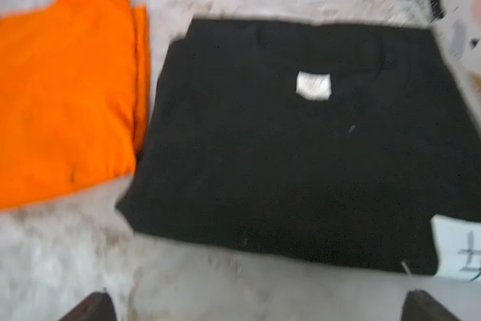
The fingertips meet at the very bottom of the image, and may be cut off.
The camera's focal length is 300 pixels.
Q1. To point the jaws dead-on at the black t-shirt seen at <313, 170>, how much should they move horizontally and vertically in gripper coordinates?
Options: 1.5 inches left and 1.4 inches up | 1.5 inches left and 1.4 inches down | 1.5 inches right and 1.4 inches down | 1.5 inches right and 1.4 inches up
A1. 1.5 inches right and 1.4 inches down

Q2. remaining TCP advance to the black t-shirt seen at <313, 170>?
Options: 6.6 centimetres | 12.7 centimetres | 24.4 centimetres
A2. 12.7 centimetres

